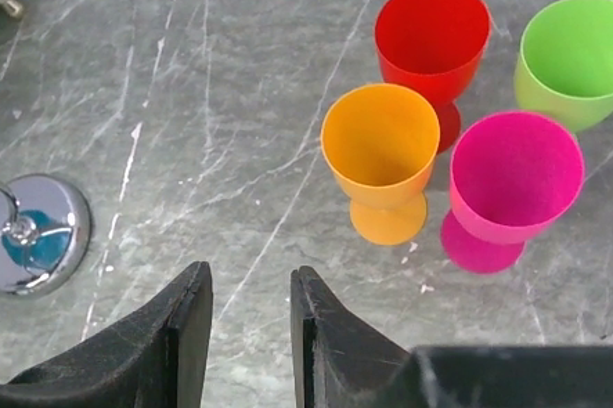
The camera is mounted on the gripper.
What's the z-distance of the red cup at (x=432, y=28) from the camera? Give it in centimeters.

roughly 44.9 centimetres

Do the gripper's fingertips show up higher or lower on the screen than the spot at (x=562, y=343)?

higher

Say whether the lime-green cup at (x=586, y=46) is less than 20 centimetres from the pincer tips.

no

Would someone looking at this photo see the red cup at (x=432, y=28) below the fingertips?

no

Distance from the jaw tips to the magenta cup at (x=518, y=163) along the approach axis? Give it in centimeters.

roughly 20.4 centimetres

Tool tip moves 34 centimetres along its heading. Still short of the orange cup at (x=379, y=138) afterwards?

no

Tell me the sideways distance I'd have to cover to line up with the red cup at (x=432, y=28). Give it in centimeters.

13.5 centimetres right

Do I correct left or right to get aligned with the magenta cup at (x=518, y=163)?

right

